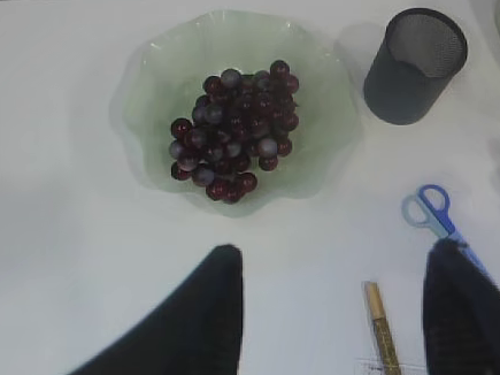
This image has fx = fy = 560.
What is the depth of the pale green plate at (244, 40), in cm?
54.7
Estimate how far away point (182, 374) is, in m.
0.074
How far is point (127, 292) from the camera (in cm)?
50.9
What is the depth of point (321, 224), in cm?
56.4
